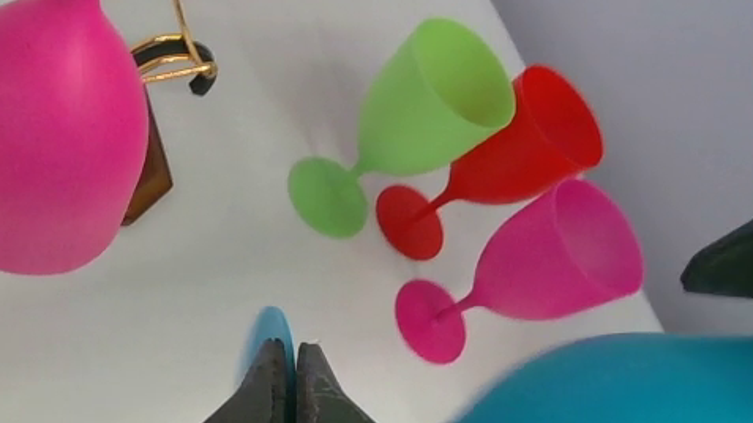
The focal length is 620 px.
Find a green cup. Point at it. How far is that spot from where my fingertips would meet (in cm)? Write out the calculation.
Where the fingertips would meet: at (292, 358), depth ~ 14.9 cm
Green cup: at (442, 123), depth ~ 36.7 cm
Forward = object depth - fingertip depth = 36.7 - 14.9 = 21.8 cm
Right of the fingertips ~ 8.7 cm
Down from the fingertips ~ -11.3 cm
Total distance = sqrt(forward**2 + right**2 + down**2) = sqrt(21.8**2 + 8.7**2 + (-11.3)**2) = 26.1 cm
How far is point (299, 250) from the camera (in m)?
0.478
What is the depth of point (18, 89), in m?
0.190
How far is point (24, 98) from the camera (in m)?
0.191
